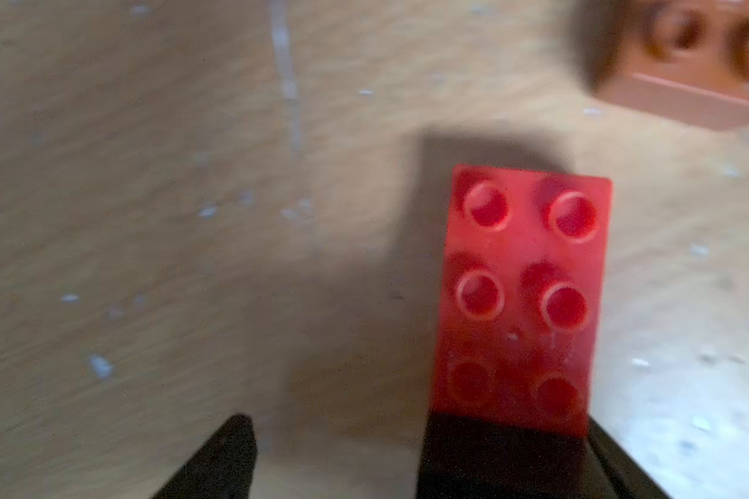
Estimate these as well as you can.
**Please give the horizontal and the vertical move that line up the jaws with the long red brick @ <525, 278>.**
Right by 0.024 m, up by 0.041 m.

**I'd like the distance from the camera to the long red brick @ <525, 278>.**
0.078 m.

